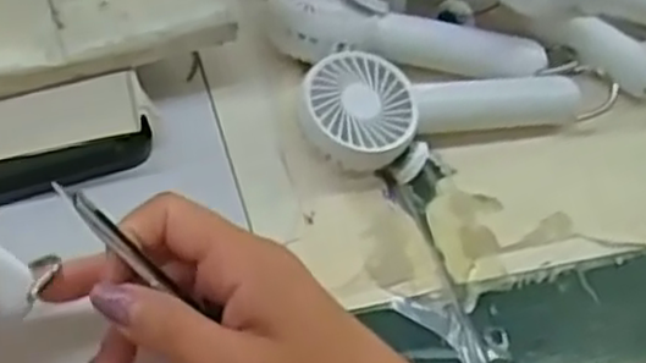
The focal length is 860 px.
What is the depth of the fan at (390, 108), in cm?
43.6
